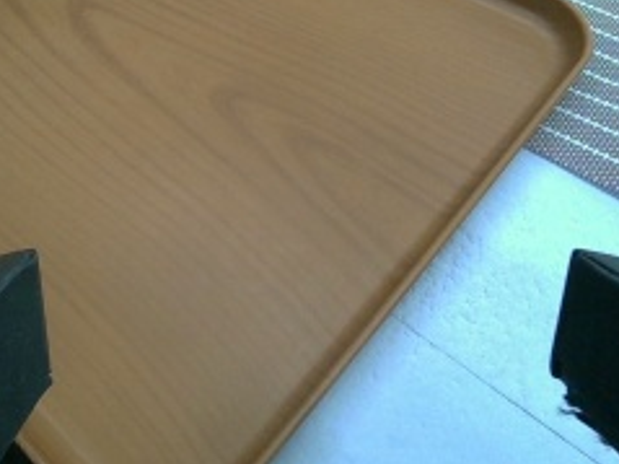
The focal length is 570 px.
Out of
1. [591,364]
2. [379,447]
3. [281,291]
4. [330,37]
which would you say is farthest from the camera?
[330,37]

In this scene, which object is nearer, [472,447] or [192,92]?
[472,447]

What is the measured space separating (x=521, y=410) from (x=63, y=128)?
0.656 ft

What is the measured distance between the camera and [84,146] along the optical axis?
222 millimetres

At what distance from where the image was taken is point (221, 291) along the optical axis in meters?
0.19

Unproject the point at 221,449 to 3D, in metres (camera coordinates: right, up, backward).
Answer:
(-0.026, -0.065, -0.165)

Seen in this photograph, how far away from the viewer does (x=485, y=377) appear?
7.18 inches

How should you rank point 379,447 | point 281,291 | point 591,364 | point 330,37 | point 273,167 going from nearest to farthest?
point 591,364, point 379,447, point 281,291, point 273,167, point 330,37

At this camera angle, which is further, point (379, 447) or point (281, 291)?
point (281, 291)

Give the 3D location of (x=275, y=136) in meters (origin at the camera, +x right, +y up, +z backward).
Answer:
(-0.014, 0.038, -0.225)

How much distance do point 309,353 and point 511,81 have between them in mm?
142

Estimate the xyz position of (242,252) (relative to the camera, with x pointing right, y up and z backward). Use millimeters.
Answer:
(-24, -7, -199)

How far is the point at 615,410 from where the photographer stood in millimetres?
85

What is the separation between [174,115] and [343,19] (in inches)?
3.53

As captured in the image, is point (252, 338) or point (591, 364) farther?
point (252, 338)

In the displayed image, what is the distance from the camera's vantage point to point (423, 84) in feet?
0.78

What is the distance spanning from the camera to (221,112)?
0.23 m

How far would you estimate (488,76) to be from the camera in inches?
9.50

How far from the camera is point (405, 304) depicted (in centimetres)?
19.4

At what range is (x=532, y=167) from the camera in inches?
8.78

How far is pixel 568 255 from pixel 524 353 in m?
0.04

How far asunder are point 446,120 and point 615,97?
0.07 m
